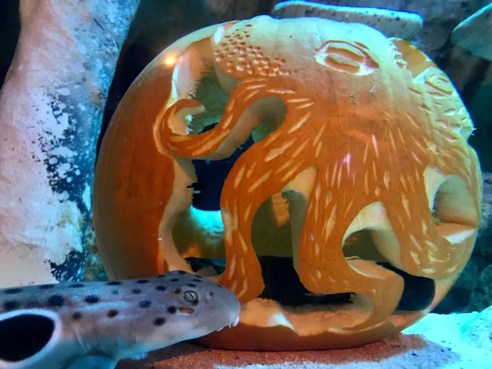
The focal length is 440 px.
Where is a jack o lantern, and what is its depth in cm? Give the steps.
Pixel: (300, 178)
Edge pixels: (102, 145), (477, 213)
Size in pixels = sqrt((477 - 102)^2 + (213 - 145)^2) = 381 px
Physical size ≈ 27.5 cm
Distance = focal length * physical size / size in pixels = 440 * 27.5 / 381 = 31.8 cm
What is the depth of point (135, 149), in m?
0.324
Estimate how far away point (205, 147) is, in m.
0.303
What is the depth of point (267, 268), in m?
0.341
